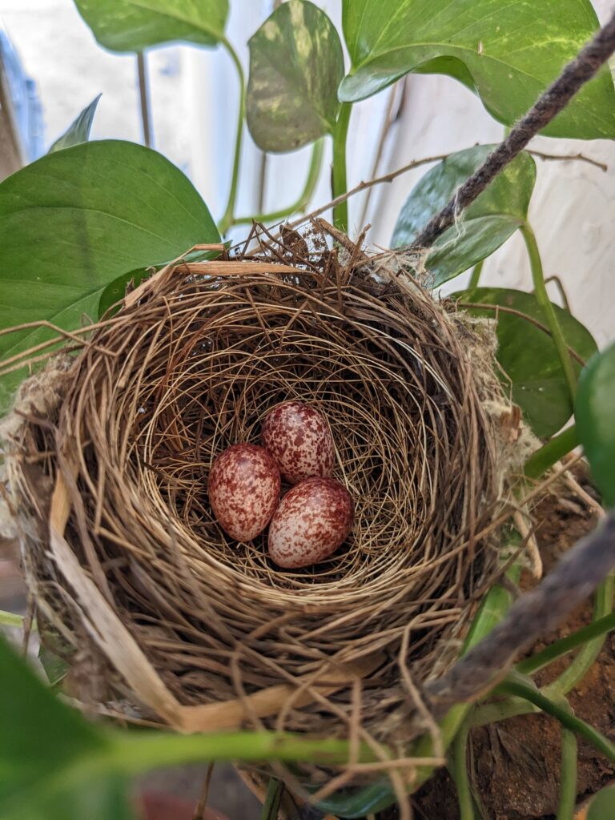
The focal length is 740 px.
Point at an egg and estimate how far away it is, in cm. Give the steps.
Pixel: (310, 523)
Edges: (276, 564), (341, 485)
Apparent size = sqrt((341 - 276)**2 + (564 - 485)**2) = 102 px
Actual size ~ 2.1 cm
Depth = focal length * actual size / apparent size = 740 * 2.1 / 102 = 15.2 cm
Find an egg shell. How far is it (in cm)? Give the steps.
Pixel: (243, 490)
Edges: (242, 540), (245, 444)
Apparent size = sqrt((245 - 242)**2 + (540 - 444)**2) = 96 px
Actual size ~ 2.0 cm
Depth = focal length * actual size / apparent size = 740 * 2.0 / 96 = 15.4 cm
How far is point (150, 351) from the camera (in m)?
0.140
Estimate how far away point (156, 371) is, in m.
0.147
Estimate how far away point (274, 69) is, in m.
0.160
